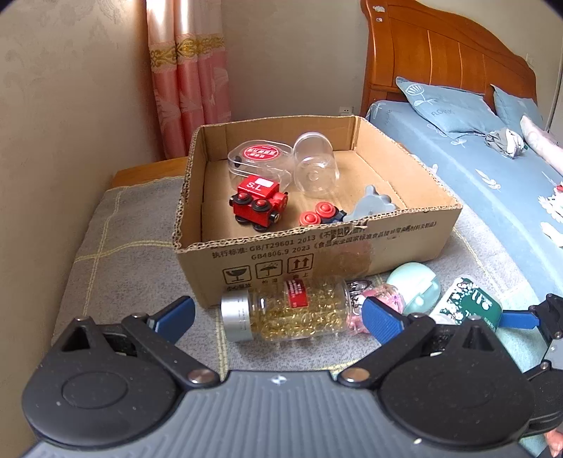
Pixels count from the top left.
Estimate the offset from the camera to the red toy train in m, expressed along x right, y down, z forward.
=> (-0.018, -0.031, 0.245)
